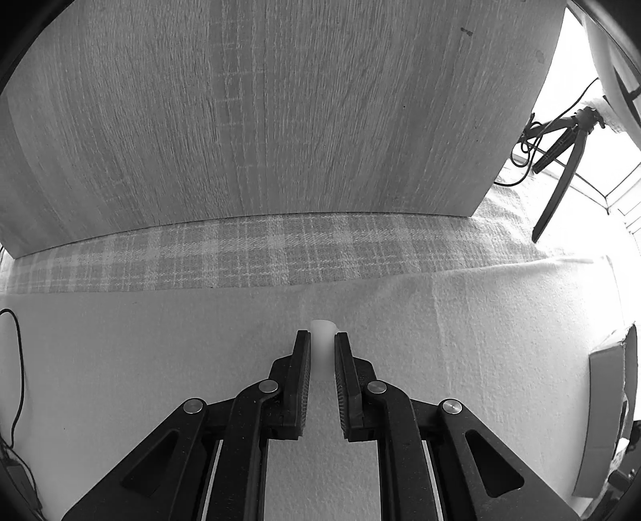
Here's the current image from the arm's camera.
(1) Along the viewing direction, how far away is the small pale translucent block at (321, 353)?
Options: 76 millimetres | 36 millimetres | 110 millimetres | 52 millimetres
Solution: 110 millimetres
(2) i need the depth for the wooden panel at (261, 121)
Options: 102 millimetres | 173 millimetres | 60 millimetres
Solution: 102 millimetres
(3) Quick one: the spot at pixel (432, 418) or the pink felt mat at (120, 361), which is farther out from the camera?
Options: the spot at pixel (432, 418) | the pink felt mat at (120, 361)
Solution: the pink felt mat at (120, 361)
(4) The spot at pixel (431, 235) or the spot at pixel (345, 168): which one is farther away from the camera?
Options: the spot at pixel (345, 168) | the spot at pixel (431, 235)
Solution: the spot at pixel (431, 235)
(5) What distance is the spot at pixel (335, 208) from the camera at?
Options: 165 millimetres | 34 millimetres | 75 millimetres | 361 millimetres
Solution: 165 millimetres
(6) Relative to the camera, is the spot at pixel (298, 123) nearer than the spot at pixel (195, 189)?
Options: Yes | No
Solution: Yes
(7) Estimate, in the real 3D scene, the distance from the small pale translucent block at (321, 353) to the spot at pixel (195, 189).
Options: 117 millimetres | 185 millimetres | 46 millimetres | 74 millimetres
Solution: 117 millimetres
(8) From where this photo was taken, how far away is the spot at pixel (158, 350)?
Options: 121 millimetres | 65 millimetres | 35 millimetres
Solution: 121 millimetres
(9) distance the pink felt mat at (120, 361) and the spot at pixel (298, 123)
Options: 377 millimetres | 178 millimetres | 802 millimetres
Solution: 178 millimetres
